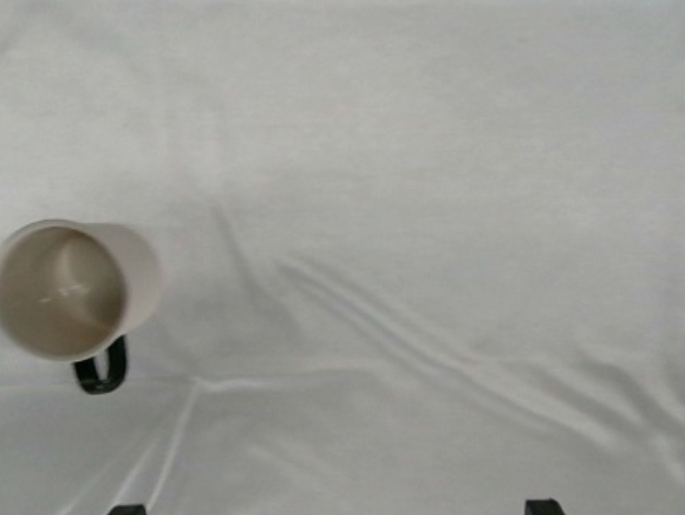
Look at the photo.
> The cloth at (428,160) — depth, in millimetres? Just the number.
456
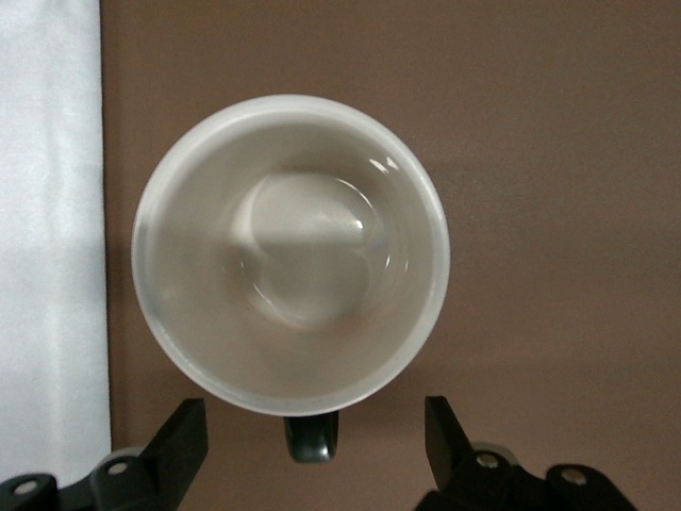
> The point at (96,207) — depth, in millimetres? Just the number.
211
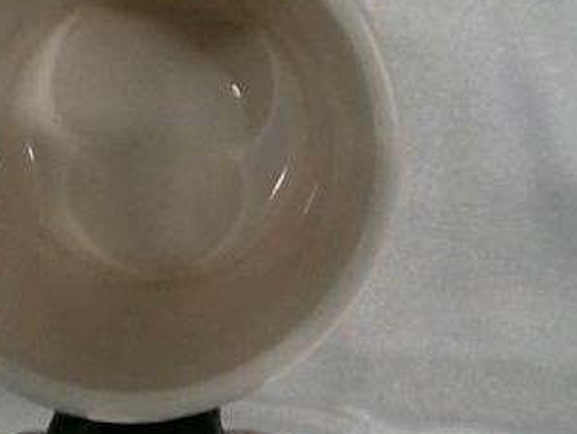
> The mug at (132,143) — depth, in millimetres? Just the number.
194
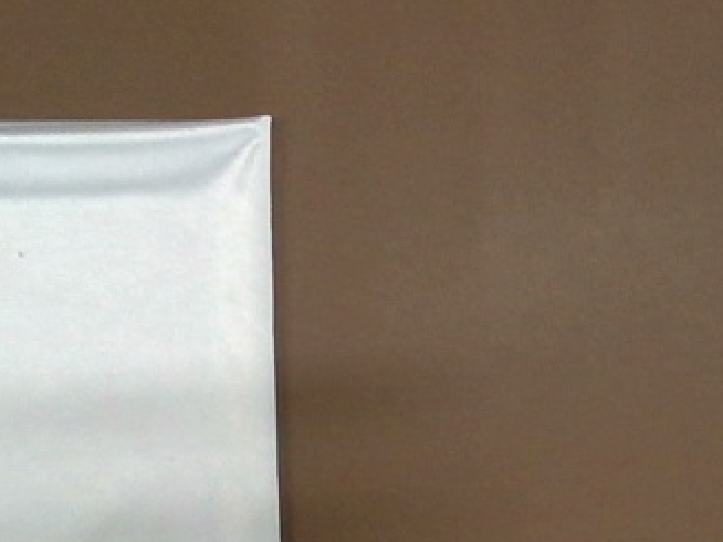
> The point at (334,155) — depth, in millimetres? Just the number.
528
